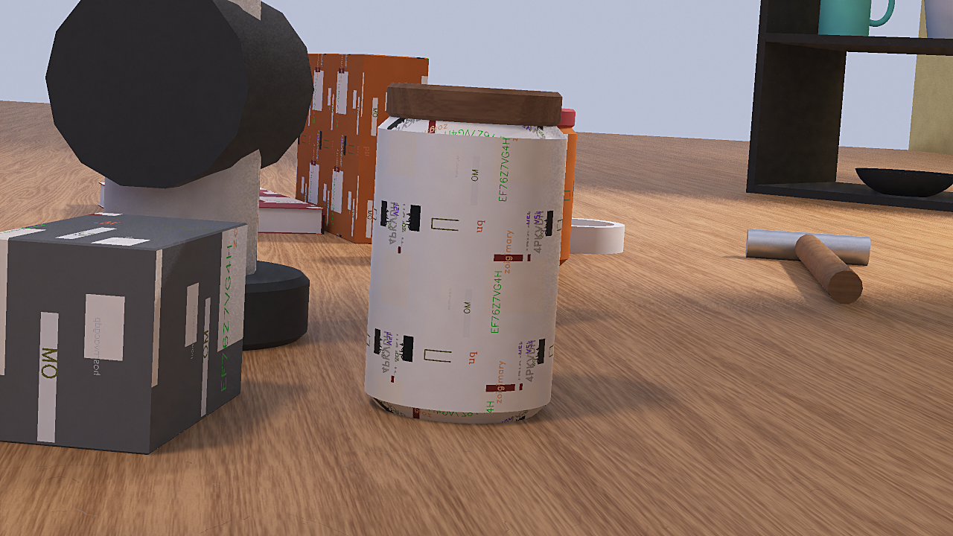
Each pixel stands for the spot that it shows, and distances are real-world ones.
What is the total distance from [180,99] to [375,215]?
0.16 m

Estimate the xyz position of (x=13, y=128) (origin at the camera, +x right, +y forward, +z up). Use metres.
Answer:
(-0.948, 3.316, 0.286)

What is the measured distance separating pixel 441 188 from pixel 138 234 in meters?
0.13

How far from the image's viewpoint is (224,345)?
0.69m

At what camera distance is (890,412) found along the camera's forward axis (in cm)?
77.4

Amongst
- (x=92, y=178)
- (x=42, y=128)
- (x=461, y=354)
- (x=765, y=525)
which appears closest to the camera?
(x=765, y=525)

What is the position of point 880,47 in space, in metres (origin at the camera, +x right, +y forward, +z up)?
(0.619, 2.478, 0.338)

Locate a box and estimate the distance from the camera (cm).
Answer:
[118, 329], 59.8 cm

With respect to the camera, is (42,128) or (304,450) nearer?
(304,450)

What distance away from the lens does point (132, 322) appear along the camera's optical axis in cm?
59.7

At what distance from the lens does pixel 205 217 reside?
84.4 cm

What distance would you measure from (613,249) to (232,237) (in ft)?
2.62

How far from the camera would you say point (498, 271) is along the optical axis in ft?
2.23

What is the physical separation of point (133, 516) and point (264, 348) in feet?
1.09

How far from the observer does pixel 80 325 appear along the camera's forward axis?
599 millimetres

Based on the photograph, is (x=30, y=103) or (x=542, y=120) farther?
(x=30, y=103)

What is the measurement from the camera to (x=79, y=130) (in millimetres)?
825

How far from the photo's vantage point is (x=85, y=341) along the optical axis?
600 millimetres
